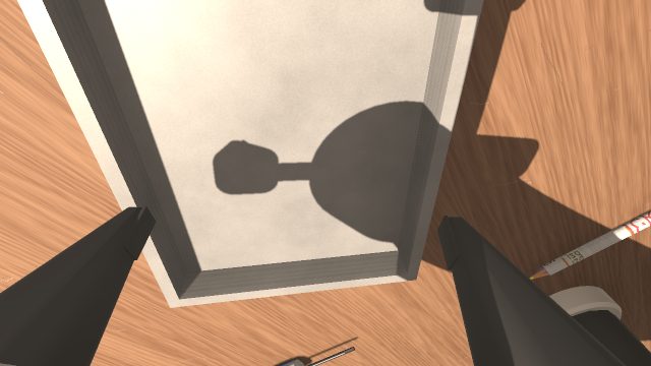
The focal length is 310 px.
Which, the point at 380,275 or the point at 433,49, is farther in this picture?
the point at 380,275

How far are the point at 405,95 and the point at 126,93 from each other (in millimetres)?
133

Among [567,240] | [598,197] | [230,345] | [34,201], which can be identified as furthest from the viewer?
[230,345]

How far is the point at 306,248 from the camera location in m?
0.215

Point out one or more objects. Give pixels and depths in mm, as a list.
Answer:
- pen (595, 245): 248 mm
- tray (267, 131): 162 mm

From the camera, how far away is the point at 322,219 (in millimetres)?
201

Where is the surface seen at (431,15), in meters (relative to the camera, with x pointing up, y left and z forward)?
(0.075, -0.048, 0.140)

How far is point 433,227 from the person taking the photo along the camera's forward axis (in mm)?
223

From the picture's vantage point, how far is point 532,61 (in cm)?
16.2

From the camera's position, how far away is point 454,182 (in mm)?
201

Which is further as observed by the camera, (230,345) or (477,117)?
(230,345)

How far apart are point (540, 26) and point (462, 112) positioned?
2.02 inches

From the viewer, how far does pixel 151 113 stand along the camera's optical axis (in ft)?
0.490

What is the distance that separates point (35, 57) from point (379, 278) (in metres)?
0.212

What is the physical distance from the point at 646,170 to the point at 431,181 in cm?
17.3

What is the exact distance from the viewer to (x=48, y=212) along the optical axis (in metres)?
0.177

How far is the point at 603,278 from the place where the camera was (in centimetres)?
28.9

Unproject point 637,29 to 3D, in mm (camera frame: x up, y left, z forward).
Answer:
(78, -158, 159)
